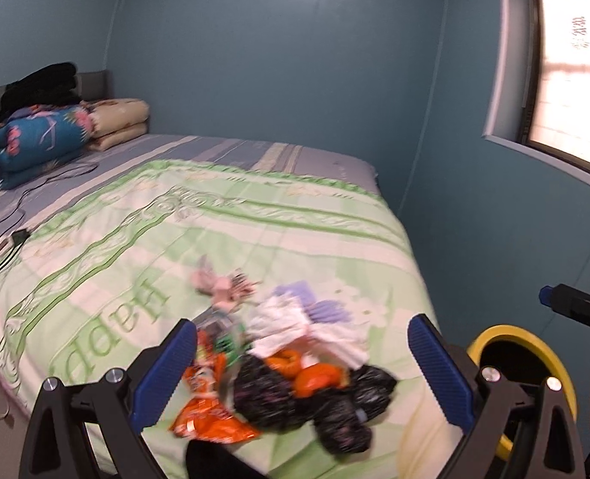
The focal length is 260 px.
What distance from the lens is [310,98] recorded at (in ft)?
5.112

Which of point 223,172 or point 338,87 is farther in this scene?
point 338,87

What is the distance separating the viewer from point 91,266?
394 millimetres

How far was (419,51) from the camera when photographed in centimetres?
125.6

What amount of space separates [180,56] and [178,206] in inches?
64.59

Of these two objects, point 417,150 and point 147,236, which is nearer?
point 147,236

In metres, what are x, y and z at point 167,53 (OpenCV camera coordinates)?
(-0.989, -1.437, 1.476)

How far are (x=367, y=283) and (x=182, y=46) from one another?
2.069 m

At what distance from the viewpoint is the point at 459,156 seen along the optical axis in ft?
3.333

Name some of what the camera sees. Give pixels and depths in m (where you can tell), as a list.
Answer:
- window (581, 84)
- green floral quilt (174, 233): 0.535 m
- orange wrapper (212, 418): 0.198 m
- charging cable (2, 229)

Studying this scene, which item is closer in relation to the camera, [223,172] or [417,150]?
[223,172]

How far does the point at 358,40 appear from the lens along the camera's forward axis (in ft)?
4.281

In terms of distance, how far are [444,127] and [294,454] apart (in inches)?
60.52

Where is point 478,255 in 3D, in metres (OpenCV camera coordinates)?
(0.654, 0.053, 0.773)

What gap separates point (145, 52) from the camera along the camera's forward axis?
1473mm

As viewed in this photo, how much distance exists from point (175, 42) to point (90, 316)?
206.5cm

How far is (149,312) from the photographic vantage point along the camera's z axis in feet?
1.112

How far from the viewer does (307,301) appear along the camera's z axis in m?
0.366
